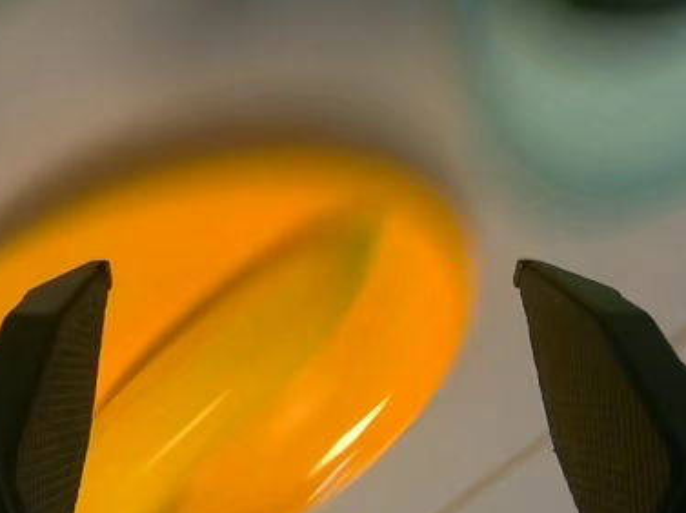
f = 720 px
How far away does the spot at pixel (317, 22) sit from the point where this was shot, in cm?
It's roughly 17.9 centimeters from the lens.

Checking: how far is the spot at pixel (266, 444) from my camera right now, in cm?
It's roughly 26.4 centimeters from the lens.

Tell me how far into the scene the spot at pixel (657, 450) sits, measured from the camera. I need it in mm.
Looks like 87 millimeters.

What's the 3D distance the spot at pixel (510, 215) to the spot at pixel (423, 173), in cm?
Around 4.7 centimeters, point to point.

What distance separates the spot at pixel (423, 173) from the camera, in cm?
The camera is 22.7 centimeters from the spot at pixel (423, 173).

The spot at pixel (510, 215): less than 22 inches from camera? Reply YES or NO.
YES

